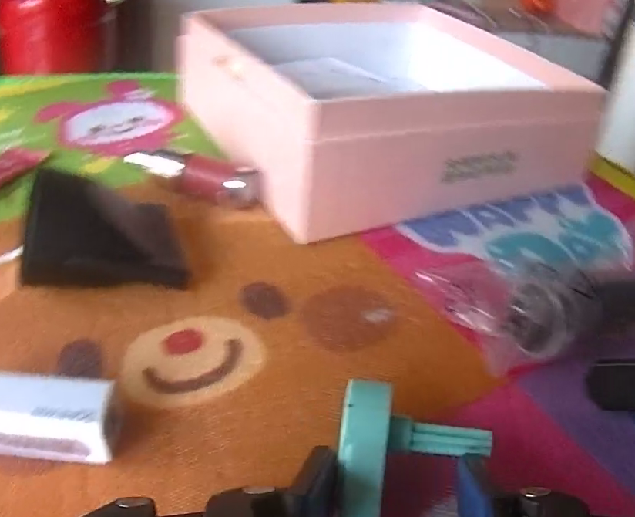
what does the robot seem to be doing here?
it seems to be picking up or moving small items on a table, maybe to put them in a box.

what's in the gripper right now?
a teal green plastic-looking piece

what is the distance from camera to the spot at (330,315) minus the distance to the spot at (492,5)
-93.8 inches

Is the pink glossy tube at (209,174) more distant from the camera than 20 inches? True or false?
false

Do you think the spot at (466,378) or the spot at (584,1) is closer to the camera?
the spot at (466,378)

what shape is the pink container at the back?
it's a rectangular box with an open top.

